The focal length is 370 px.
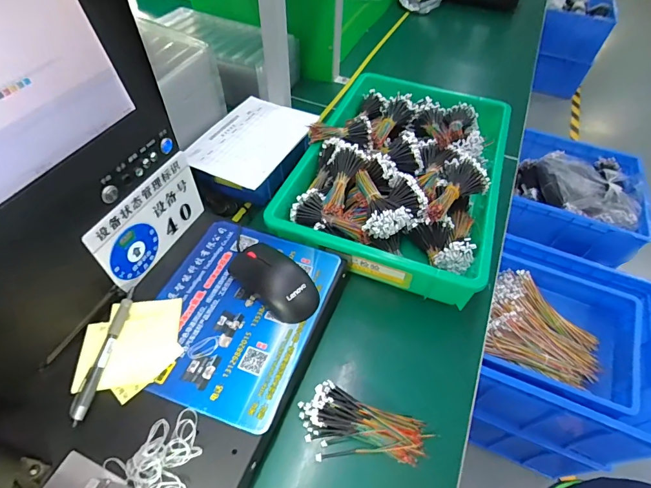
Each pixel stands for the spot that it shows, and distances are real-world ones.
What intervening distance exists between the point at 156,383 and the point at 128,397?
27 mm

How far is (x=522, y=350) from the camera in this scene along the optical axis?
789 millimetres

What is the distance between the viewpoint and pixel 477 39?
4.572ft

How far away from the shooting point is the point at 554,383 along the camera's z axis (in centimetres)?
74.9

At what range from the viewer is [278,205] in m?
0.505

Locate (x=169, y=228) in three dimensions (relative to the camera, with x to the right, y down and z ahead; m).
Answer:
(-0.193, -0.019, 0.460)

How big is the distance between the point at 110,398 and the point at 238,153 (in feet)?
1.265

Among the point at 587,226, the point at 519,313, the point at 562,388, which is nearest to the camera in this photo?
the point at 562,388

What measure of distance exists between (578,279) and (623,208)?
33.1 cm

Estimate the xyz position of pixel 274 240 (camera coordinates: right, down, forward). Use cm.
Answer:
(-6.6, -0.5, 47.4)

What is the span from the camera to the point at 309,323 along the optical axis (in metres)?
0.404

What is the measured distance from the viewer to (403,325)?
0.487 m

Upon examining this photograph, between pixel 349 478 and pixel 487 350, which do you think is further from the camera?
pixel 487 350

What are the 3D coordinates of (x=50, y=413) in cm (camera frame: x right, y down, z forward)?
(-25.2, 15.5, 34.5)

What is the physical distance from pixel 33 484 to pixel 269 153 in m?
0.477

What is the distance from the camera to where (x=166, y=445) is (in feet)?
1.076

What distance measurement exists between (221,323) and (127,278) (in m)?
0.121

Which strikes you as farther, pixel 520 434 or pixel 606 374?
pixel 520 434

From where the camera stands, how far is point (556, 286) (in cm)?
88.0

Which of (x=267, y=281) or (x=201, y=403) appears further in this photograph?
(x=267, y=281)

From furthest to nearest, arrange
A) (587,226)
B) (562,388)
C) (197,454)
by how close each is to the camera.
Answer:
(587,226)
(562,388)
(197,454)

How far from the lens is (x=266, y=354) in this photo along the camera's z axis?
1.252ft

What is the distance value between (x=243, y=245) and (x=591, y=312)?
0.848 metres
